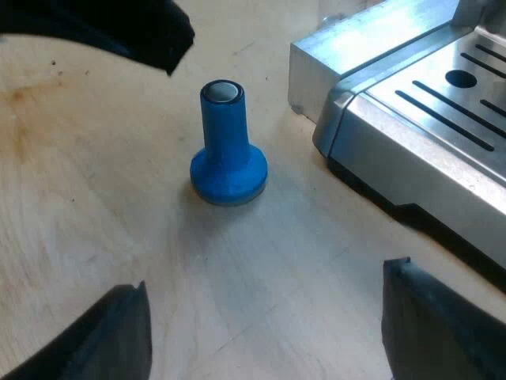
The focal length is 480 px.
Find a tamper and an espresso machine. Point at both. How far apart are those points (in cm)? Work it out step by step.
Tamper: pixel (228, 146), depth ≈ 28.5 cm
Espresso machine: pixel (427, 119), depth ≈ 27.2 cm
Gap in the image plane ≈ 11.3 cm
Depth gap = 28.5 − 27.2 = 1.3 cm
Distance = √(gap in the image plane² + depth gap²) = √(11.3² + 1.3²) = 11.4 cm
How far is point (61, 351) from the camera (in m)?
0.079
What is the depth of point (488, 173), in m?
0.244
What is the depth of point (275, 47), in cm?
43.2
